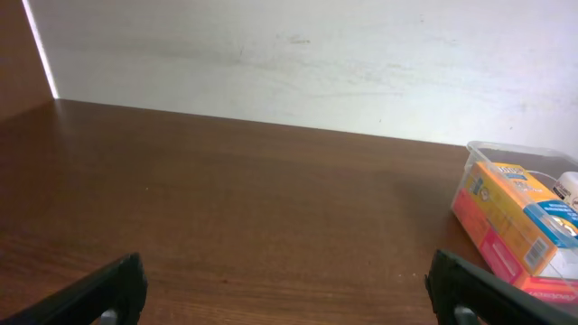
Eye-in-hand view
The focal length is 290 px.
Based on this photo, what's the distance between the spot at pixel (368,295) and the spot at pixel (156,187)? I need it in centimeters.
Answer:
30.4 cm or so.
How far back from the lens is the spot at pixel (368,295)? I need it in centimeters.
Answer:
It's about 28.0 cm away.
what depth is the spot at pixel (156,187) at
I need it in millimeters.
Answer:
It's 405 mm away.
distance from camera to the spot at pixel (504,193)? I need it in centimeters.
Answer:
31.6 cm from the camera.
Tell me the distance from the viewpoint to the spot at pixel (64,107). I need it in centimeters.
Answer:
62.0 cm, roughly.
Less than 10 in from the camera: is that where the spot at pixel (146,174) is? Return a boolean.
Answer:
false
